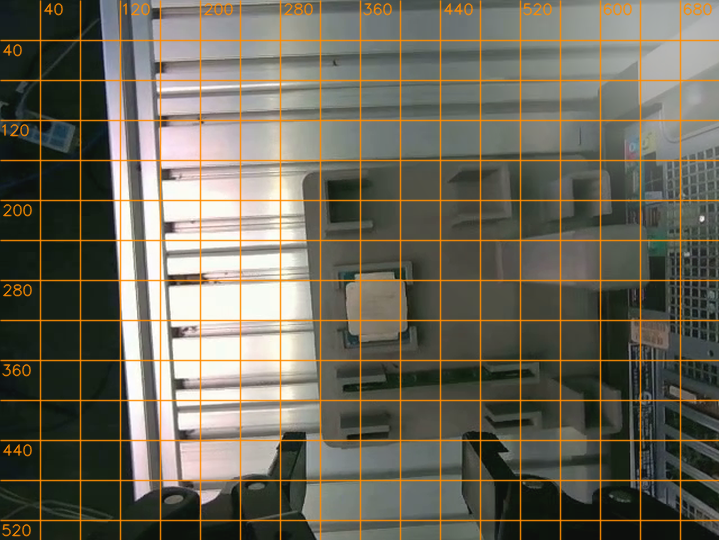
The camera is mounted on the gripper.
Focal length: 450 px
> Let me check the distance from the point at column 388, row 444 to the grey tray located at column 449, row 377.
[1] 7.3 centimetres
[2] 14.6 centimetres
[1] 7.3 centimetres
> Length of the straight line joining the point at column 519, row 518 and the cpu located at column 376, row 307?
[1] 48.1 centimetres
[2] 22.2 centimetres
[2] 22.2 centimetres
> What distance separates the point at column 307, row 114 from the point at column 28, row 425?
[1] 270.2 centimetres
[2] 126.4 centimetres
[2] 126.4 centimetres
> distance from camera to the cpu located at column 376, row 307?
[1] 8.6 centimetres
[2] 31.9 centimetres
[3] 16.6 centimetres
[2] 31.9 centimetres
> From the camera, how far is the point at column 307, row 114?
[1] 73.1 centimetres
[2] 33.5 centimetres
[2] 33.5 centimetres
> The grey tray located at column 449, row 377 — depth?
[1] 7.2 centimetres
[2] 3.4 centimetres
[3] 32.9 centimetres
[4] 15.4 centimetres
[3] 32.9 centimetres
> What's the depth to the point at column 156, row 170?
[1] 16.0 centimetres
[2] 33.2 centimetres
[2] 33.2 centimetres
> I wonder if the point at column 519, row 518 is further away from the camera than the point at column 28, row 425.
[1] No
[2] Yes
[1] No
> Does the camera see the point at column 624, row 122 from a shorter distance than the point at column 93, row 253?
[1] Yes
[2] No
[1] Yes
